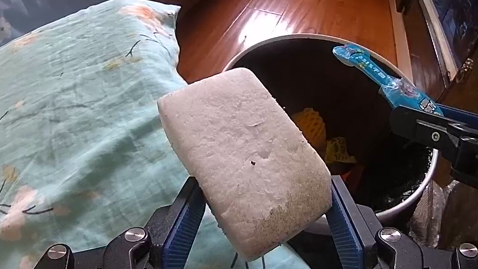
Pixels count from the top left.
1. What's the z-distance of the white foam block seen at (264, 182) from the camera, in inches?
3.9 inches.
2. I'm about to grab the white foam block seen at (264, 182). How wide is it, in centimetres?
4.5 centimetres.
